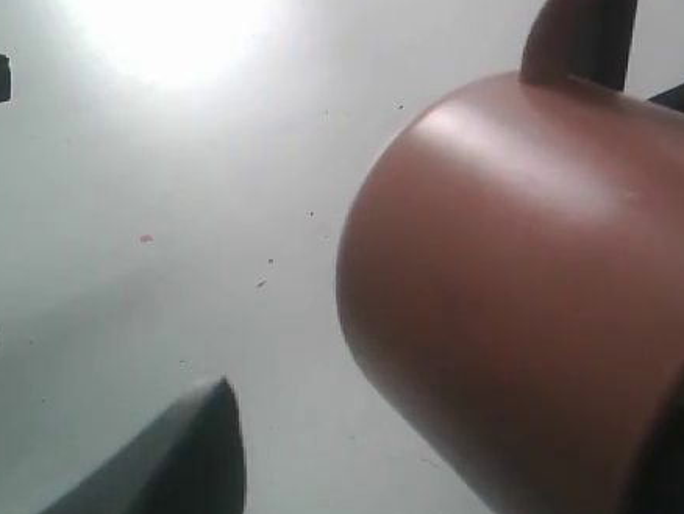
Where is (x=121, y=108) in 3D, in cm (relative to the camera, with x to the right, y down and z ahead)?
(-15.6, -10.6, 56.0)

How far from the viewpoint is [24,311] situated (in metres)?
0.454

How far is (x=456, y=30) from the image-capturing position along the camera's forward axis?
0.556 metres

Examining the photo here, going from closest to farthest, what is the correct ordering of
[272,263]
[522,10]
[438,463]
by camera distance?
[438,463]
[272,263]
[522,10]

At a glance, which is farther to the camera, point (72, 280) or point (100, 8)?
point (100, 8)

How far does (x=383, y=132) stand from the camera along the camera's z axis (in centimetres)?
50.1

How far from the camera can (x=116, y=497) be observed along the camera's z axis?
0.088 metres

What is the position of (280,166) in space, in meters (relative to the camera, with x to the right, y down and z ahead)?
(-0.039, -0.058, 0.496)

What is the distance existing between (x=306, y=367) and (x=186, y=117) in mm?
226

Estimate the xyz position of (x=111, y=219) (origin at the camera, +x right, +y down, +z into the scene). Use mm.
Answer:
(-141, -24, 490)

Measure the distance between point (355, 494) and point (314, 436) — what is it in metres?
0.035

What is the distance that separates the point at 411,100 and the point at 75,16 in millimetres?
308

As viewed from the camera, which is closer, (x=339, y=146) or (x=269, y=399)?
(x=269, y=399)

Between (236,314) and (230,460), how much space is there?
0.315 meters

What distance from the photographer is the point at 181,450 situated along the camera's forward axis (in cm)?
9.7

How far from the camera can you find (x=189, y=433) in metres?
0.101

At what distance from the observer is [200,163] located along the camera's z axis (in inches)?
20.07

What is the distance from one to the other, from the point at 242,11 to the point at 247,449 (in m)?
0.373

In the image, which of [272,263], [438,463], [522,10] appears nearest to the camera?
[438,463]

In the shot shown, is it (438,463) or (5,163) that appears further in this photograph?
(5,163)

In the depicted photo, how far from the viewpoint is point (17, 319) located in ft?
1.479

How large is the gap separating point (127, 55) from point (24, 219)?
0.546 feet

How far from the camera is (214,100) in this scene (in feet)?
1.800
